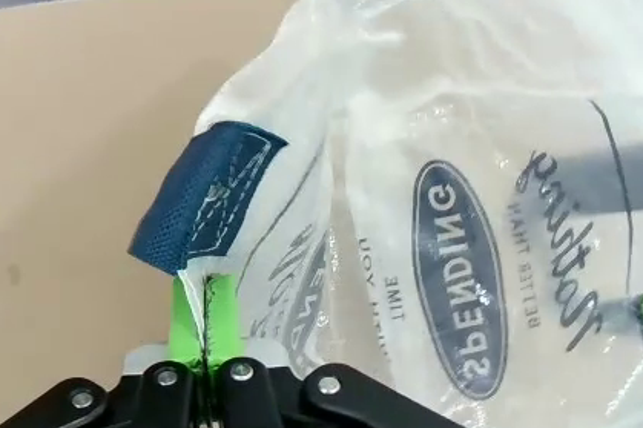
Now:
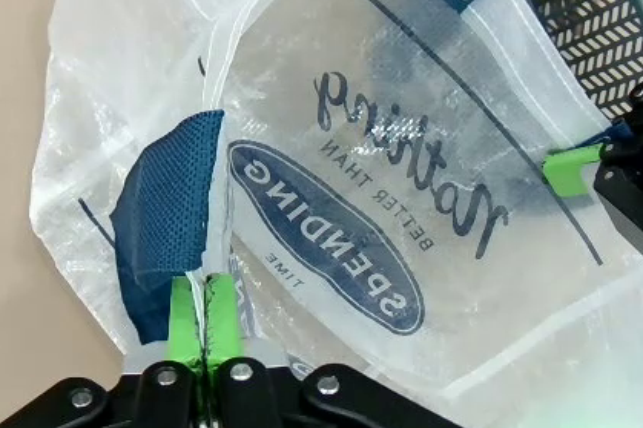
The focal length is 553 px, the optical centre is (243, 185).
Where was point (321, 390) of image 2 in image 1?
on the gripper
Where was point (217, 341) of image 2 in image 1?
on the gripper
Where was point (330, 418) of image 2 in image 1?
on the gripper
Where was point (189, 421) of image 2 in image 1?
on the gripper
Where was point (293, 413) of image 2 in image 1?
on the gripper
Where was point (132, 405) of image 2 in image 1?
on the gripper
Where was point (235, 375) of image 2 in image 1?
on the gripper
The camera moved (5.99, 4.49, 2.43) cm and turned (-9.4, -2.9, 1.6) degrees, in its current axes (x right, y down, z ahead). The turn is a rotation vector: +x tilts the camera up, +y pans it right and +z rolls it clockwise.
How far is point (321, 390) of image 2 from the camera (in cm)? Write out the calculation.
Match in image 1: it moves with the camera, so can't triangulate
Depth by eye ≈ 10.2 cm
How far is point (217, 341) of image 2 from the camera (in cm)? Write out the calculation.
Match in image 1: it moves with the camera, so can't triangulate
Depth by eye ≈ 12.2 cm
